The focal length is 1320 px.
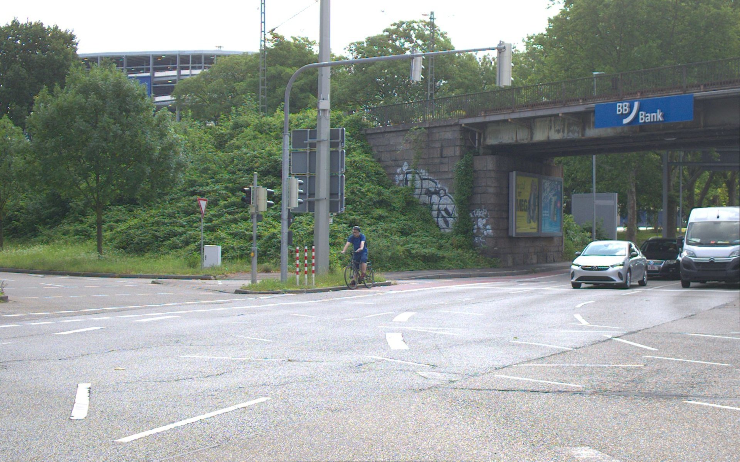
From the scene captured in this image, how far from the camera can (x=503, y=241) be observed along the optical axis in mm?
56597

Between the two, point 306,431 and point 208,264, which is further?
point 208,264

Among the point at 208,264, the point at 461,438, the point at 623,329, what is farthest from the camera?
the point at 208,264

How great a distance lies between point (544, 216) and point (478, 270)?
21.3 ft

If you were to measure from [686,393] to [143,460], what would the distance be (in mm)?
6893

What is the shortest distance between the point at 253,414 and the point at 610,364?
735 cm

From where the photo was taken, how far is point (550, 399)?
14131mm

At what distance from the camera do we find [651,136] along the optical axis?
156 ft

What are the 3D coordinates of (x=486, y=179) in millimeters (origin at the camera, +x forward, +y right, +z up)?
(57137, 5157, 1989)

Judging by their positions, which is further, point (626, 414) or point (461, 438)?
point (626, 414)

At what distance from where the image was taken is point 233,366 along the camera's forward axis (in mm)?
19067

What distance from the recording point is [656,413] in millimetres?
12605

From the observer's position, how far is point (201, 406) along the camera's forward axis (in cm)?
1392

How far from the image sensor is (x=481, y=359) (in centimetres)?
1992

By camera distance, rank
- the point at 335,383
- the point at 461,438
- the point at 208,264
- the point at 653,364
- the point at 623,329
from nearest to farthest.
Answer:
1. the point at 461,438
2. the point at 335,383
3. the point at 653,364
4. the point at 623,329
5. the point at 208,264

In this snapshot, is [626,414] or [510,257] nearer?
[626,414]

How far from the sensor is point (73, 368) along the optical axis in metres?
19.4

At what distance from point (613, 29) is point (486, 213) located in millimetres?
25831

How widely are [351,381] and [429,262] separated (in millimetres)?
37714

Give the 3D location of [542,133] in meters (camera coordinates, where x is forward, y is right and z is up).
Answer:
(54.53, 7.24, 3.80)

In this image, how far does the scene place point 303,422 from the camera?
12273 millimetres

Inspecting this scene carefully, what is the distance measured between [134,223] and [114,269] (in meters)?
9.17

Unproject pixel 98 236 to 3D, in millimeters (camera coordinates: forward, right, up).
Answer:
(72039, -14689, -583)
